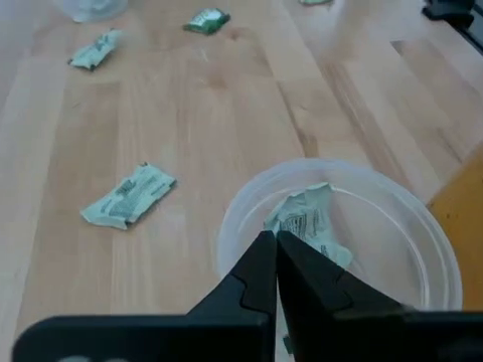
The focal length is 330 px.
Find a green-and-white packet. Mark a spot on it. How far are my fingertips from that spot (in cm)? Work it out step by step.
Where the fingertips would meet: at (273, 241), depth ~ 11.0 cm
Green-and-white packet: at (118, 209), depth ~ 21.0 cm
Forward = object depth - fingertip depth = 21.0 - 11.0 = 10.0 cm
Right of the fingertips ~ -9.1 cm
Down from the fingertips ~ -0.3 cm
Straight-line distance = sqrt(forward**2 + right**2 + down**2) = sqrt(10.0**2 + (-9.1)**2 + (-0.3)**2) = 13.5 cm
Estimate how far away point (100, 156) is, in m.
0.239
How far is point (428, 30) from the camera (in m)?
0.368
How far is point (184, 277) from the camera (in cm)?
18.8
